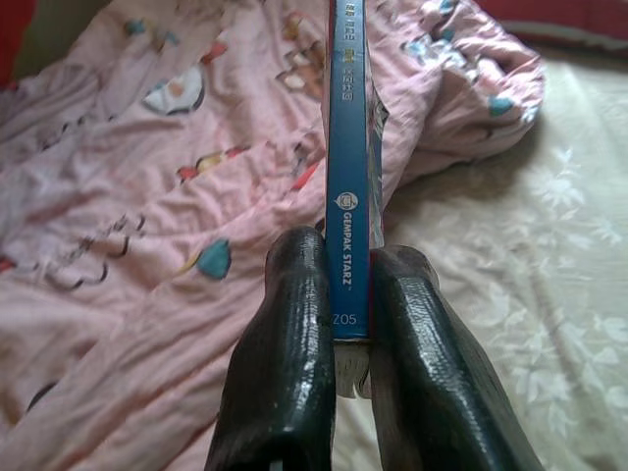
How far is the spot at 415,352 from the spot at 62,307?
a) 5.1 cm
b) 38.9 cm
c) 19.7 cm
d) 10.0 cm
b) 38.9 cm
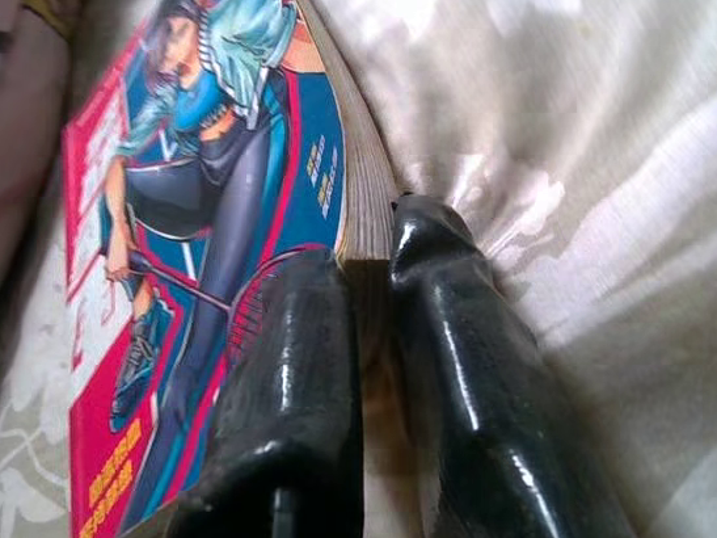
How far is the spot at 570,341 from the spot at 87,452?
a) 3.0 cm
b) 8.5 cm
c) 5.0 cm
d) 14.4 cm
d) 14.4 cm
